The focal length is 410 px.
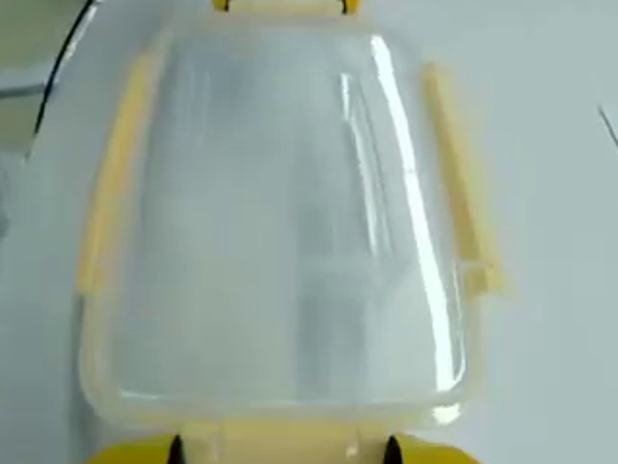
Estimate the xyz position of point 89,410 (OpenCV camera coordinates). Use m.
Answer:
(-0.117, 0.095, 0.180)

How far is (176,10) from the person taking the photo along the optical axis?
340 millimetres

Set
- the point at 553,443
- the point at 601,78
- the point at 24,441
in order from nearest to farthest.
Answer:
the point at 24,441
the point at 553,443
the point at 601,78

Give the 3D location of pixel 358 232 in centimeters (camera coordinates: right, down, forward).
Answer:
(3.1, 0.0, 25.1)

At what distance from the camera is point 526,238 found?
0.895 ft

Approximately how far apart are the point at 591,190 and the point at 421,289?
0.224 metres

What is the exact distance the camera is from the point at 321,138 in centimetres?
28.0

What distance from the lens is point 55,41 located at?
1.293 meters

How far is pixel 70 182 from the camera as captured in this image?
241 mm

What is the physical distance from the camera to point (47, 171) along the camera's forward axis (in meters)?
0.243

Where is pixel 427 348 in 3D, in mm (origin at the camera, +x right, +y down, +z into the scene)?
(70, 67, 222)

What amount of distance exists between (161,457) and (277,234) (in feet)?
0.569

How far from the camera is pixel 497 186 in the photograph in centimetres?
29.1

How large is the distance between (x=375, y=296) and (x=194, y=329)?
10.5cm

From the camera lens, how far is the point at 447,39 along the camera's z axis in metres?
0.376

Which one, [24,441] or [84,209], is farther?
[84,209]

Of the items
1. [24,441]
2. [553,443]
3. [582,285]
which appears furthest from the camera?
[582,285]

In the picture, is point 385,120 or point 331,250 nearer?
point 331,250

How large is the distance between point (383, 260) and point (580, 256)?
0.580ft

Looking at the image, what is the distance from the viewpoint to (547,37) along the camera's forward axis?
439mm

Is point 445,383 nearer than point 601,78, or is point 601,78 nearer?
point 445,383

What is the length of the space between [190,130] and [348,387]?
19.5 cm

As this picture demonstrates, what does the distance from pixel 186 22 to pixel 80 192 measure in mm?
196
